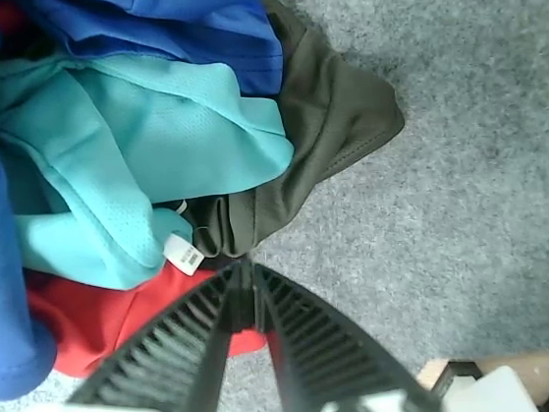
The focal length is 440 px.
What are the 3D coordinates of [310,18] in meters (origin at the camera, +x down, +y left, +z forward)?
(-0.094, -0.018, 0.221)

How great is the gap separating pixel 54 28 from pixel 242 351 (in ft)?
0.613

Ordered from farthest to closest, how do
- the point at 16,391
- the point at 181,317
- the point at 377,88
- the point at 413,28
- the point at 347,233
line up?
the point at 347,233 > the point at 413,28 > the point at 377,88 > the point at 16,391 > the point at 181,317

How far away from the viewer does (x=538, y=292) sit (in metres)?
0.221

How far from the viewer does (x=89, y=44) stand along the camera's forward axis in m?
0.153

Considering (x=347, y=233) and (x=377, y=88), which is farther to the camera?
(x=347, y=233)

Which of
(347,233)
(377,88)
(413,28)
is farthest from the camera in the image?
(347,233)

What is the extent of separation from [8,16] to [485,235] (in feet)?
0.729

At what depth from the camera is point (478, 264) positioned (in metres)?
0.225

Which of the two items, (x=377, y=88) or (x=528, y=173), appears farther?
(x=528, y=173)

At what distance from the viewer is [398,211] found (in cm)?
22.9

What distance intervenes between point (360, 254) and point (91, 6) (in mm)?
167

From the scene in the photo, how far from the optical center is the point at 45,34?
6.15 inches

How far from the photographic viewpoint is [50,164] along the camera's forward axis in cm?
13.7

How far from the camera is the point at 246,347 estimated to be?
0.833ft

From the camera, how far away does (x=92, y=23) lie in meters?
0.149

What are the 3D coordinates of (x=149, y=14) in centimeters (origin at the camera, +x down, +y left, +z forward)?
(-6.9, 4.5, 16.0)

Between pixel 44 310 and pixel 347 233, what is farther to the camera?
pixel 347 233

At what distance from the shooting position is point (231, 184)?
18.2cm

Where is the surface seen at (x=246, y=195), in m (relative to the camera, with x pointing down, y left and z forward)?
(-0.005, 0.014, 0.215)

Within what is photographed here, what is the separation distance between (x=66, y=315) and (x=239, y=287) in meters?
0.083

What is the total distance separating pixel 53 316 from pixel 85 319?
1.3cm

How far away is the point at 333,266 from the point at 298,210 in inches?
1.73
